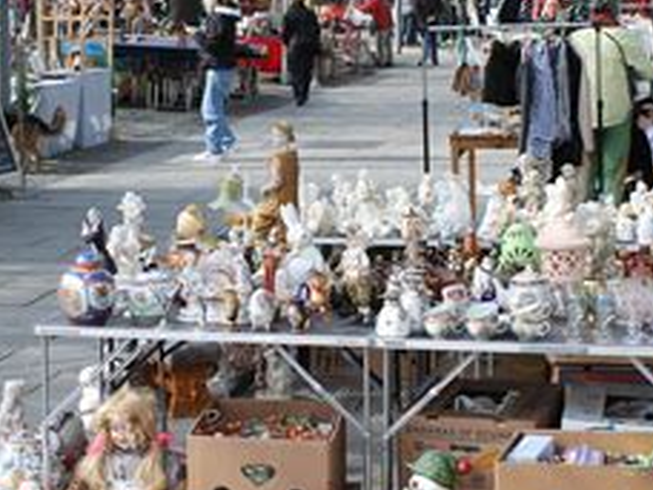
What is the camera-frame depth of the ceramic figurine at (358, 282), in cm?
601.6
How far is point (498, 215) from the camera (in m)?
7.508
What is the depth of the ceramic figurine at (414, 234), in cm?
697.7
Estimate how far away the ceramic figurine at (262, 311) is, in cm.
573.8
